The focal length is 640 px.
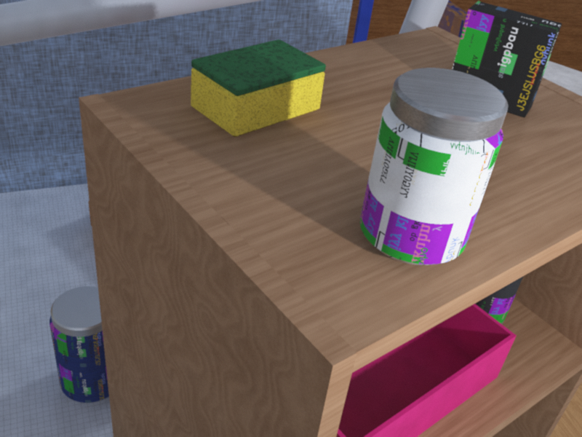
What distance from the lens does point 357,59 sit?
2.090ft

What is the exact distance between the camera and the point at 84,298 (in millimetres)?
824

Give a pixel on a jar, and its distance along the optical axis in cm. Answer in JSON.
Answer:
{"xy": [431, 164], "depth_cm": 34.4}

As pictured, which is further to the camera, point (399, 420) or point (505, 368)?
point (505, 368)

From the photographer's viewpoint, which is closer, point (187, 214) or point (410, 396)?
point (187, 214)

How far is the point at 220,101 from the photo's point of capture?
48.6 cm

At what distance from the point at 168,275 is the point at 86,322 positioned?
0.372 m

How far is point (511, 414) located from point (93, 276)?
2.325ft

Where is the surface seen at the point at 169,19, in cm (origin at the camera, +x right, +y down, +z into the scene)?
(-21.4, -34.9, 113.0)

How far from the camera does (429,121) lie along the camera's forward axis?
0.334 m

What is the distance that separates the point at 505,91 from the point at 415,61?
112 millimetres

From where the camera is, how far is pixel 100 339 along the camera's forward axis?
0.804m

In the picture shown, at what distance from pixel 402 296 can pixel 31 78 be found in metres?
0.942

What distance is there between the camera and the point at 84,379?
0.835 metres

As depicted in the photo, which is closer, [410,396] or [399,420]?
[399,420]

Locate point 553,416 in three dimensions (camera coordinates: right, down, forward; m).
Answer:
(0.305, 0.230, 0.747)

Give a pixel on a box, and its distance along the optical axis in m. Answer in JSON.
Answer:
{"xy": [506, 52], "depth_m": 0.551}

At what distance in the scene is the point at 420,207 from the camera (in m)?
0.361

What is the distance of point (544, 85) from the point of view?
0.633 metres

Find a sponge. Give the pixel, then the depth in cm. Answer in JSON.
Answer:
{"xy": [256, 86], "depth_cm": 47.6}
